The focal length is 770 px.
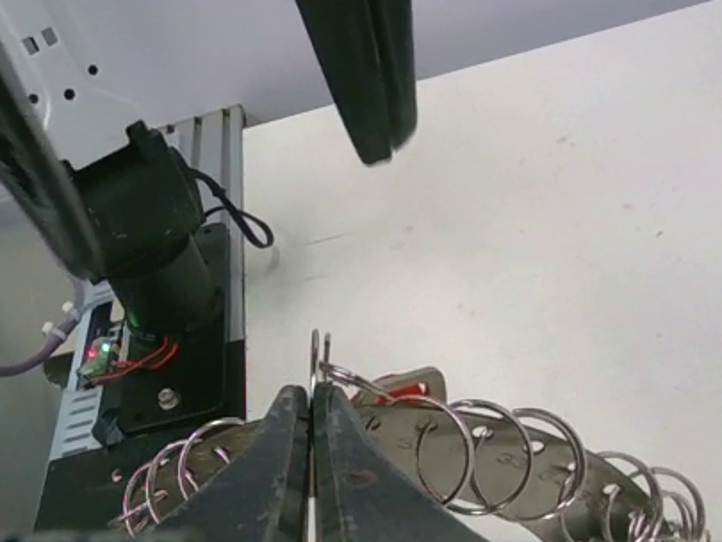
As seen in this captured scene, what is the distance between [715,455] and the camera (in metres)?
0.363

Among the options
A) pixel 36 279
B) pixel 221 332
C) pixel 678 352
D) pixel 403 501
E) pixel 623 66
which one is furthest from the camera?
pixel 623 66

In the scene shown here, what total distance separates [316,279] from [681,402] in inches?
9.67

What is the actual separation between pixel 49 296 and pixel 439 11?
1.472 feet

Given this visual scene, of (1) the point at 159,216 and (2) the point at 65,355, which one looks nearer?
(1) the point at 159,216

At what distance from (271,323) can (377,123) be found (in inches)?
15.51

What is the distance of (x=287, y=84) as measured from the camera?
0.772 meters

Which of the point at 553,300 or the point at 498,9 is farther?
the point at 498,9

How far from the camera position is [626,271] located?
18.48 inches

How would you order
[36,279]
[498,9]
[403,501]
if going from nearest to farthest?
[403,501]
[36,279]
[498,9]

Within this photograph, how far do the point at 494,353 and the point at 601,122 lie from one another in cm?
25.1

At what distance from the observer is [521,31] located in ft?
2.556

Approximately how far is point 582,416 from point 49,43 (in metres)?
0.336

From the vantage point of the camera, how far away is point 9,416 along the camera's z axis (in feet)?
1.625

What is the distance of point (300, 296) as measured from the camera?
20.45 inches

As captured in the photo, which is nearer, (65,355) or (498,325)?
(498,325)

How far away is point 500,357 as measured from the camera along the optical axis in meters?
0.439

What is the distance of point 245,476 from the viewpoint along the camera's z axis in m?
0.095

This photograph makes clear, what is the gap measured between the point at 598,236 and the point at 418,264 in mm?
116

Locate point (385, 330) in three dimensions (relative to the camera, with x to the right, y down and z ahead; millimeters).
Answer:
(15, 37, 477)

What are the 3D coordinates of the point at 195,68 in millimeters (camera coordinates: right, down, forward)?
(-162, -196, 750)

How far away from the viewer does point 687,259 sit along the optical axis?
1.532 feet

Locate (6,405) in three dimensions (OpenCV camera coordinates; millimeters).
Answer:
(-240, 91, 504)
